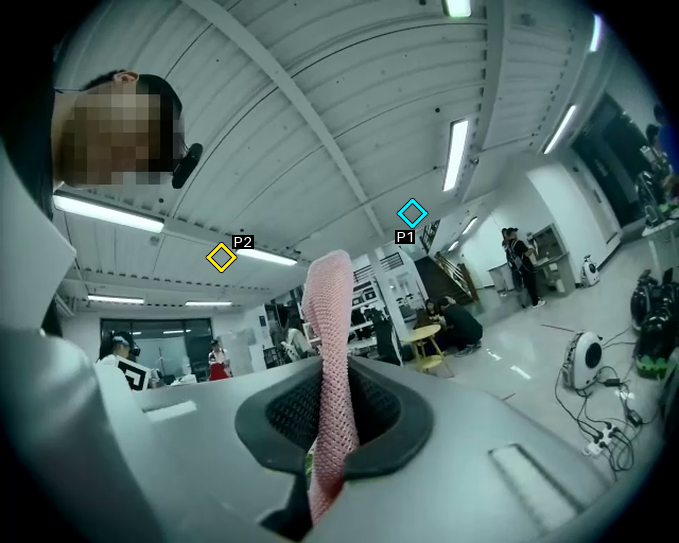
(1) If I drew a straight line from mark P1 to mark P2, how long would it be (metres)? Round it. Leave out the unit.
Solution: 4.0
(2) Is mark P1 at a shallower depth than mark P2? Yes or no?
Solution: No
